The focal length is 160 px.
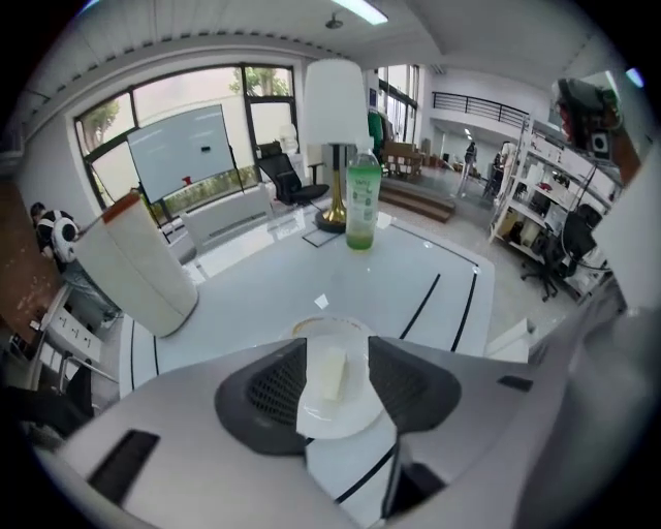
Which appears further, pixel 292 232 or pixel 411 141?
pixel 411 141

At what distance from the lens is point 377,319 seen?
0.230 metres

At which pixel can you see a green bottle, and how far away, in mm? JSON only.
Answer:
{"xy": [362, 201], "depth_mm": 283}

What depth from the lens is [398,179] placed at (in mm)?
2992

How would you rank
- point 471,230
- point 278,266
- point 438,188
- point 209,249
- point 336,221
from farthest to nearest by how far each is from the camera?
point 438,188
point 471,230
point 209,249
point 336,221
point 278,266

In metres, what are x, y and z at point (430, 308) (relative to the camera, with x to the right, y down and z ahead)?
(0.167, 0.075, 0.238)

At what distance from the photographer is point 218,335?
0.209 m

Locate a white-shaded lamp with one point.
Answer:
[335, 114]

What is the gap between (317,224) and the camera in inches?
17.37

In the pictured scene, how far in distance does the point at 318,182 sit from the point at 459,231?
2662 mm

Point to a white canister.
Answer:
(140,263)

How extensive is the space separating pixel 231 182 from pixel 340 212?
302.5 centimetres

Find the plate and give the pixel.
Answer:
(341, 418)

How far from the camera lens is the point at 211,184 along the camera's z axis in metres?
2.134

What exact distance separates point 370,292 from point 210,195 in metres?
3.222

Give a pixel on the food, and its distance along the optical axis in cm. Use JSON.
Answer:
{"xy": [332, 372], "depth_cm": 17.0}

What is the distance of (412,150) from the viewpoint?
280.6 centimetres

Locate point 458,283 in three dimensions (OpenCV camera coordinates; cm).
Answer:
(25.9, 3.9, 27.3)

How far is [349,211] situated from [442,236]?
2222 mm

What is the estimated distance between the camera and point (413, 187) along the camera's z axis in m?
2.738

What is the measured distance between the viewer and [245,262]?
337mm
